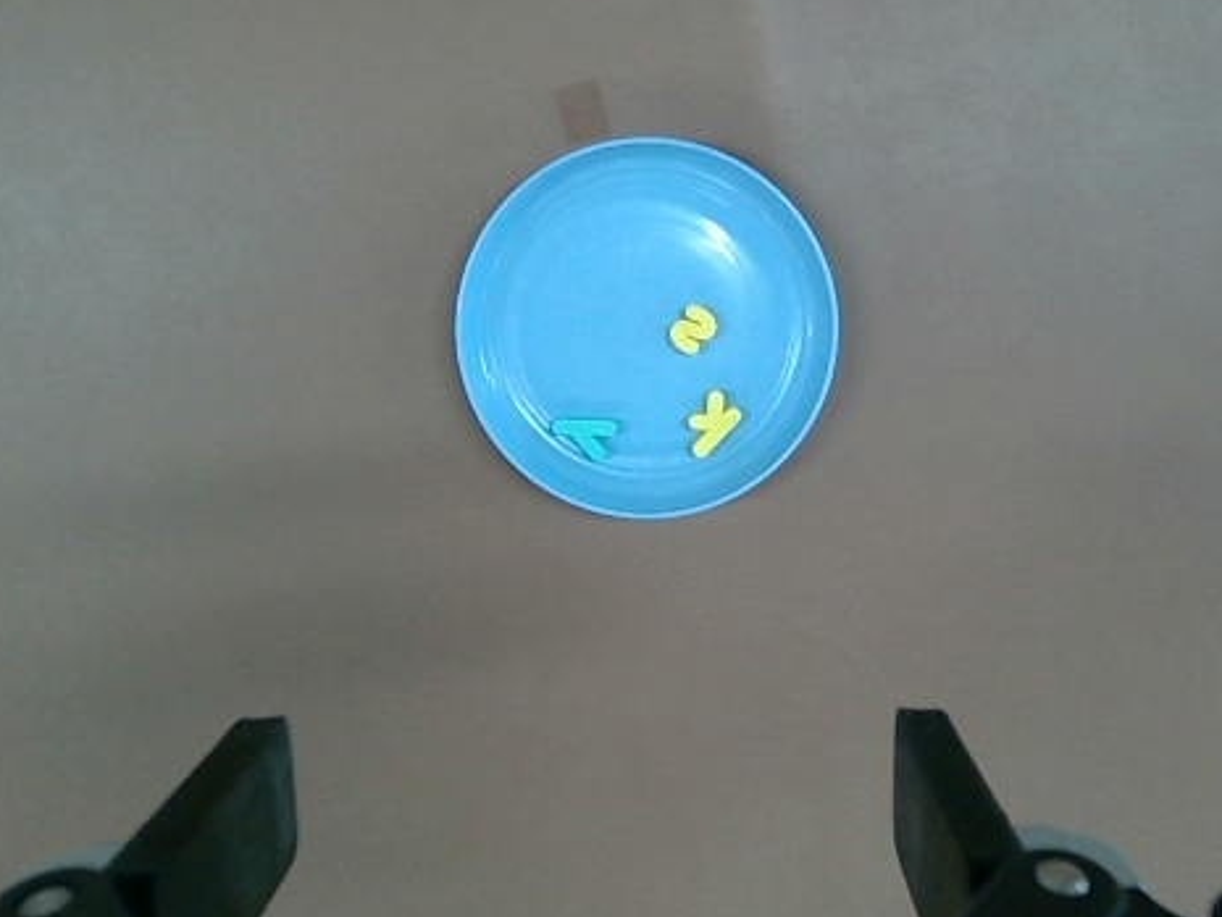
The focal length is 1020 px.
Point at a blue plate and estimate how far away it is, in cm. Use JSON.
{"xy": [629, 232], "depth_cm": 53.8}
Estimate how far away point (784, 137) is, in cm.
54.1
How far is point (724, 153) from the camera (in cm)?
54.1
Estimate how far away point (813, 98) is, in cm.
53.9
